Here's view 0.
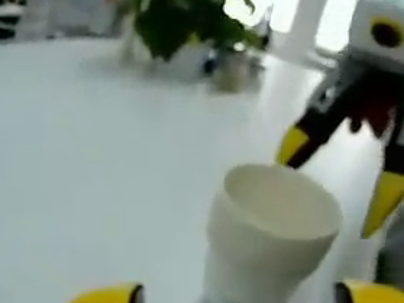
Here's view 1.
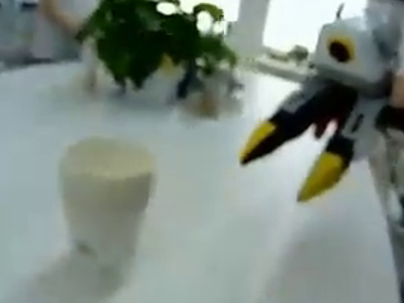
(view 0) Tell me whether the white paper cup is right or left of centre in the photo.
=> Right
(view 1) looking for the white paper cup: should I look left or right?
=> Left
